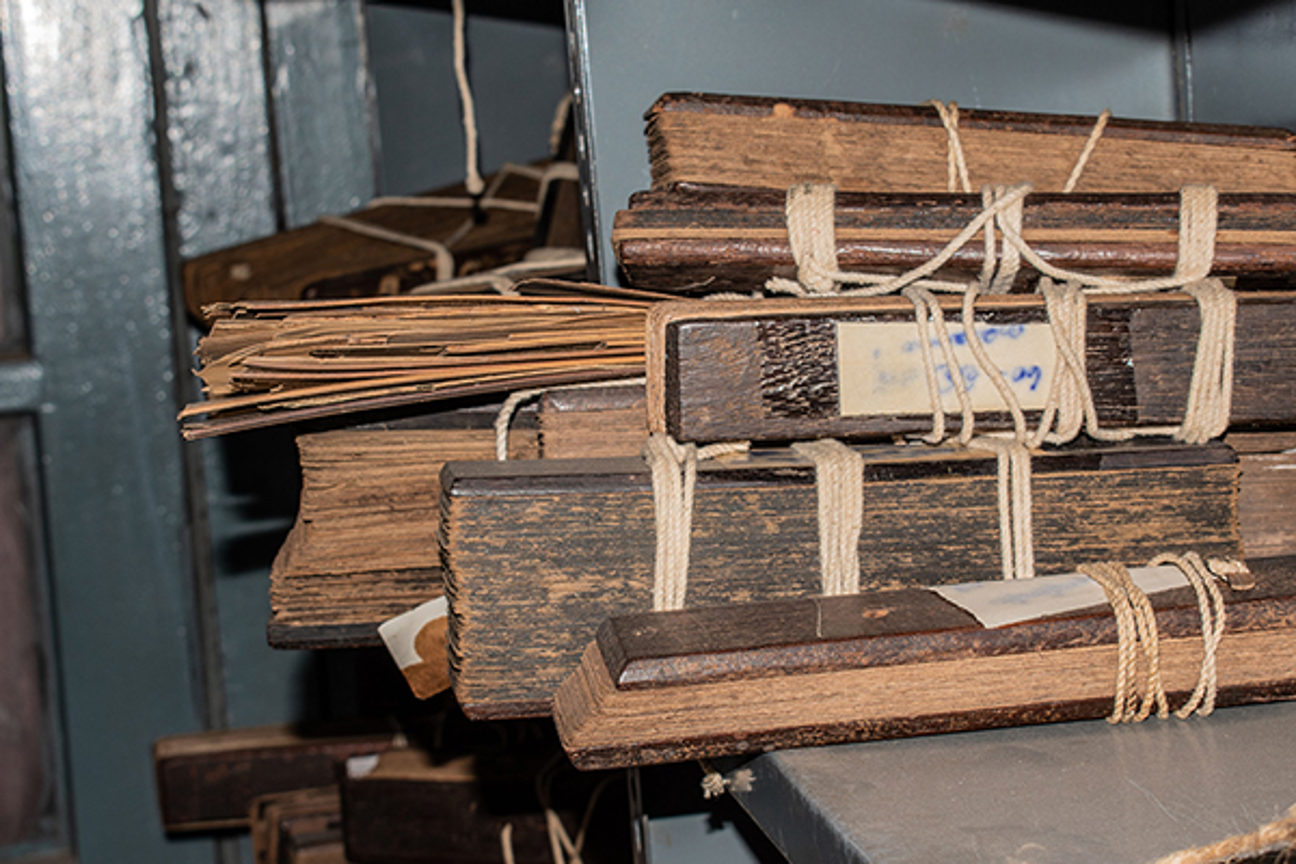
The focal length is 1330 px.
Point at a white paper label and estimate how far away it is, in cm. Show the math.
Location: (1046, 595)
Edge pixels: (936, 592), (1186, 579)
Span in the image = sqrt((1186 - 936)^2 + (592 - 579)^2) = 250 px
Actual span ≈ 10.7 cm
Distance from the camera = focal length * actual span / span in the image = 1330 * 10.7 / 250 = 56.9 cm
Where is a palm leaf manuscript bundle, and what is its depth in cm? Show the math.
Location: (772, 536)
Edge pixels: (448, 582), (1232, 484)
Span in the image = sqrt((1232 - 448)^2 + (582 - 484)^2) = 790 px
Actual span ≈ 35.5 cm
Distance from the camera = focal length * actual span / span in the image = 1330 * 35.5 / 790 = 59.8 cm
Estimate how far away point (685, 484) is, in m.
0.588
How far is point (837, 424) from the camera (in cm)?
61.8
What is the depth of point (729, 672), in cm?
51.9
